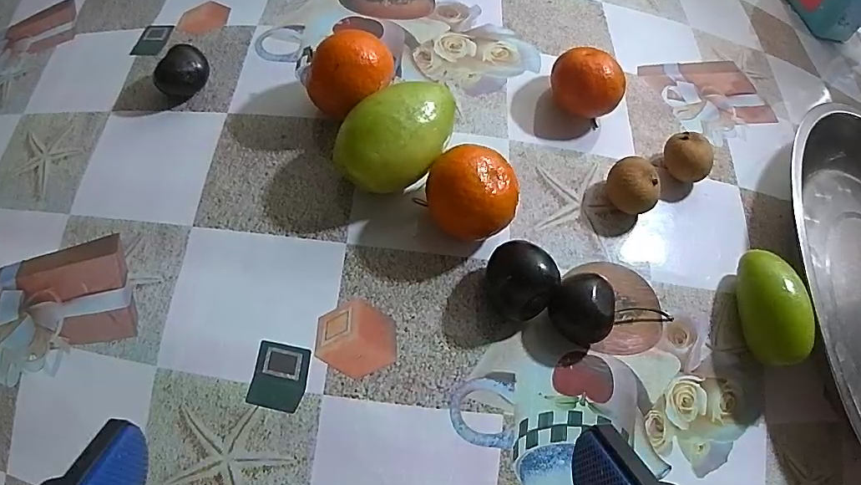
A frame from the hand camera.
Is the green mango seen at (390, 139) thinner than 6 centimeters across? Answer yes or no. Yes
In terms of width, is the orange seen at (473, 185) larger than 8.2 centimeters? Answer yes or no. No
